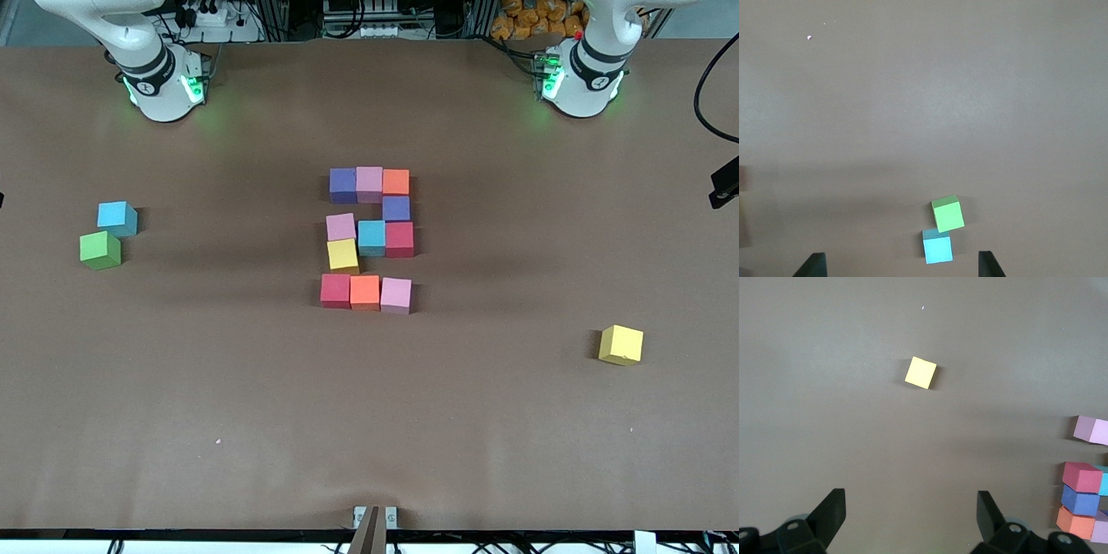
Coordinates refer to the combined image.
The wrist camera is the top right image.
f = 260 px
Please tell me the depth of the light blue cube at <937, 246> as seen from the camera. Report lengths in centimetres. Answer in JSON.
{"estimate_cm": 58.7}
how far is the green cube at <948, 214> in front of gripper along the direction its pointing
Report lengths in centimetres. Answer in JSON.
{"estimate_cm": 39.9}
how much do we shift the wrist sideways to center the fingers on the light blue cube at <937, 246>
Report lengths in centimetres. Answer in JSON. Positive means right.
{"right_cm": 5.4}
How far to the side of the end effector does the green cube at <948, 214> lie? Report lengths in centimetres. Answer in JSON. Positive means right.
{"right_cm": 7.7}
